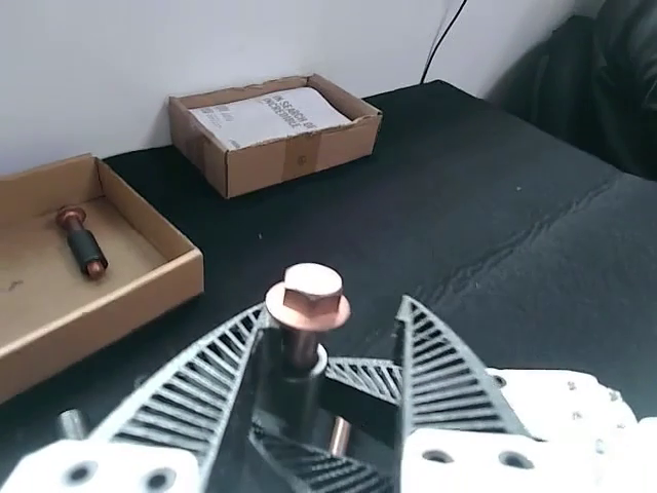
What is the depth separation between the spot at pixel 125,324 and the spot at pixel 33,38, the farther of the two? Report lengths in m. Just the number.
Answer:
0.062
The spot at pixel 470,196 is it farther from camera than the spot at pixel 488,397? (Y/N)
Answer:
Y
i need the depth for the spot at pixel 218,205
Report lengths in m. Just the number.
Answer:
0.393
What's the depth to the spot at pixel 523,344? Report lengths in m. Just the number.
Answer:
0.327
Please tell me the depth of the spot at pixel 122,245 as seen from the camera. Report lengths in m. Just the number.
Answer:
0.326
How far apart are the spot at pixel 470,196 and the spot at pixel 33,38 in real space, point to point? Report lengths in m. Just the number.
Answer:
0.394
